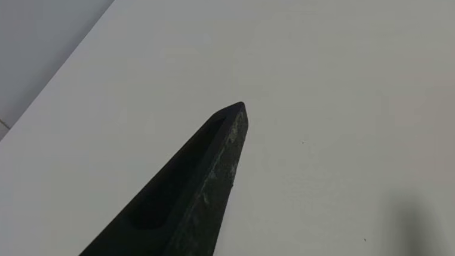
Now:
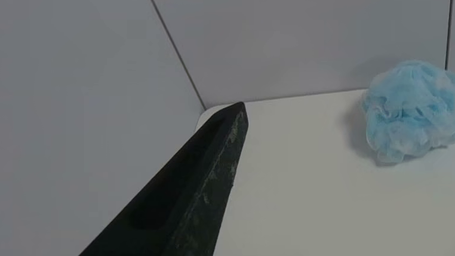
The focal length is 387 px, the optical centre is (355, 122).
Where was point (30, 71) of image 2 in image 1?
out of view
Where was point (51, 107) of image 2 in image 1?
out of view
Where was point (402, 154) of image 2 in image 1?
out of view
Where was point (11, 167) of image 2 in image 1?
out of view
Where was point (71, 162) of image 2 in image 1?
out of view
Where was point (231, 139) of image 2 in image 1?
on the gripper
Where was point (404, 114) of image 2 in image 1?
out of view
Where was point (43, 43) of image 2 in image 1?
out of view
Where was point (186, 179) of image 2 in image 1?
on the gripper
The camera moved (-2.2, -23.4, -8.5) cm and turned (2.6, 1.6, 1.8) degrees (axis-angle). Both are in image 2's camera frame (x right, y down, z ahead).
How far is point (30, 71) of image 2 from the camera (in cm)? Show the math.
Same point in image 1: out of view, so can't triangulate
Depth ≈ 32.3 cm
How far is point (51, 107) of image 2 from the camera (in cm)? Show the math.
Same point in image 1: out of view, so can't triangulate
Depth ≈ 34.1 cm
